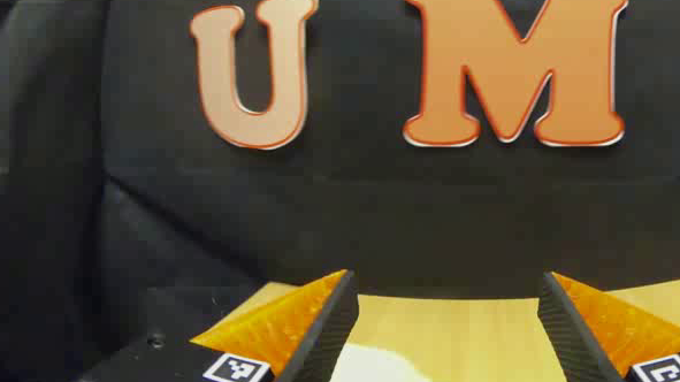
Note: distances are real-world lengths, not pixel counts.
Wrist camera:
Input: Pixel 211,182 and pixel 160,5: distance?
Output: 47.4 cm
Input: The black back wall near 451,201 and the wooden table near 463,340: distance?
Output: 27.0 cm
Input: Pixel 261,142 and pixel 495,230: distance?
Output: 46.4 cm
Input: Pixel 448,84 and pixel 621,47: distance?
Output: 29.7 cm
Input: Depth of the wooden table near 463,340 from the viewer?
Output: 52.4 cm
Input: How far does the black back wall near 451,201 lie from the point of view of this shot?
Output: 61.3 cm
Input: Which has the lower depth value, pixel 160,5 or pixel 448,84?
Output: pixel 448,84
